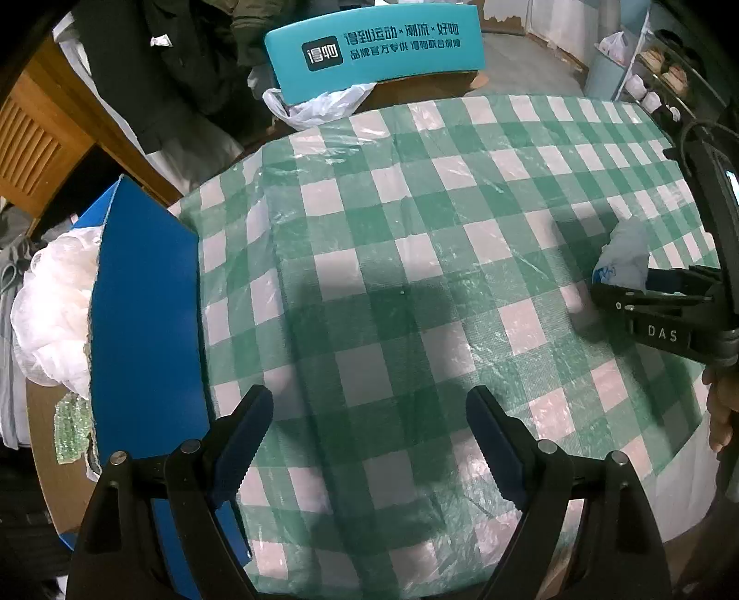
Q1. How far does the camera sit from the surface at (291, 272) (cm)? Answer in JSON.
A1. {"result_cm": 19.0}

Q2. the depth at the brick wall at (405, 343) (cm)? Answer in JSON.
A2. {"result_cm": null}

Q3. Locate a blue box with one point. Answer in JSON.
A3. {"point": [148, 323]}

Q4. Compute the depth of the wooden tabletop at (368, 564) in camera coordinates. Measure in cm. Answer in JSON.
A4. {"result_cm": null}

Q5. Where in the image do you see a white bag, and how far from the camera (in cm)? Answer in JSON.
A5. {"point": [314, 106], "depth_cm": 33.5}

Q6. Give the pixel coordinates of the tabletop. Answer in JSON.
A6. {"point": [416, 231]}

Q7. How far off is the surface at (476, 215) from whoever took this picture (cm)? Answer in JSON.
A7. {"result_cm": 20.5}

